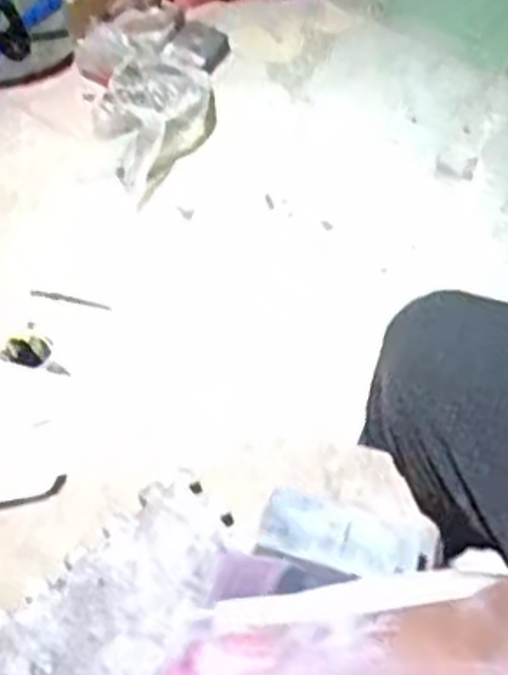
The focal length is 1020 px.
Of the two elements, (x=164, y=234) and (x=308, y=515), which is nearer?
(x=308, y=515)

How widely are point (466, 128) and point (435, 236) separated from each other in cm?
18.2

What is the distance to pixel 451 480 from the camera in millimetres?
570

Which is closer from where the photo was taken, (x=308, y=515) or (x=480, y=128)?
(x=308, y=515)

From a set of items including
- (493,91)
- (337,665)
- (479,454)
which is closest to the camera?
(337,665)

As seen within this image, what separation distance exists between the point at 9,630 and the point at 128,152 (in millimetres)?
769

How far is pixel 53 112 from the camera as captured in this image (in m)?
1.361

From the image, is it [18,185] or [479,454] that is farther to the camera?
[18,185]

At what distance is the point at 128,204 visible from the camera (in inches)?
49.85

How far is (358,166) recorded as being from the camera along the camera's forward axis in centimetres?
128.2

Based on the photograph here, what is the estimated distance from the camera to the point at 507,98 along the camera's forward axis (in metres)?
1.333

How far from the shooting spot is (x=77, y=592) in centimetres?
61.0

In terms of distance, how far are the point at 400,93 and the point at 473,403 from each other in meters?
0.848

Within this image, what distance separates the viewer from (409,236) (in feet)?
4.034

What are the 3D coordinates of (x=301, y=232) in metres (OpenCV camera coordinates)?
(0.057, -0.127, 1.234)

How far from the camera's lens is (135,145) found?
1.244 m

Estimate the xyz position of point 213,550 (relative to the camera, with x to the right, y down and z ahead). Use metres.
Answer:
(-0.024, 0.129, 0.619)

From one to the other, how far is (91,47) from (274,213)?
1.094 ft

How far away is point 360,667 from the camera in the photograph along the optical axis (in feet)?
0.567

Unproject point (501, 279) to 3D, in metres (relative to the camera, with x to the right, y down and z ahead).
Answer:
(0.293, -0.068, 1.200)

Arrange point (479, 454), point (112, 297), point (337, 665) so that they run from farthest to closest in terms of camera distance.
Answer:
point (112, 297) > point (479, 454) > point (337, 665)

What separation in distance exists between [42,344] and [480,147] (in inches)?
23.86

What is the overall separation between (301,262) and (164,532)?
642 mm
